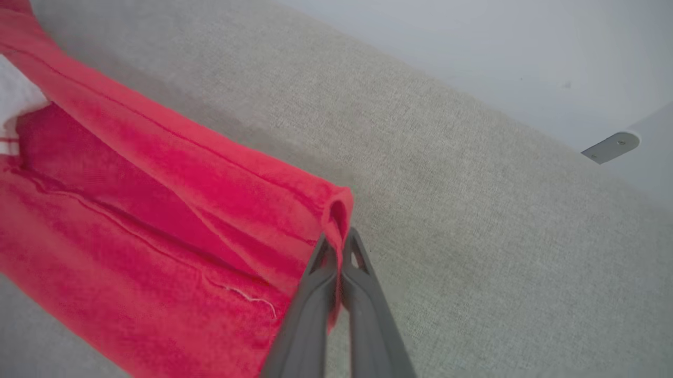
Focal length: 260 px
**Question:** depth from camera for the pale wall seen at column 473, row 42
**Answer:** 354 mm.

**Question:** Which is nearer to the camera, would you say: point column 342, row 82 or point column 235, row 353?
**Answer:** Point column 235, row 353.

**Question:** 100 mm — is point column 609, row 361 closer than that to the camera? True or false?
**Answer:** False.

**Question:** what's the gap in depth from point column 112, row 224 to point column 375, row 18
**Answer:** 213 mm.

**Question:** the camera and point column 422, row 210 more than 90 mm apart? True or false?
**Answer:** True.

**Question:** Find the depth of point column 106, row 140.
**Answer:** 197 mm.

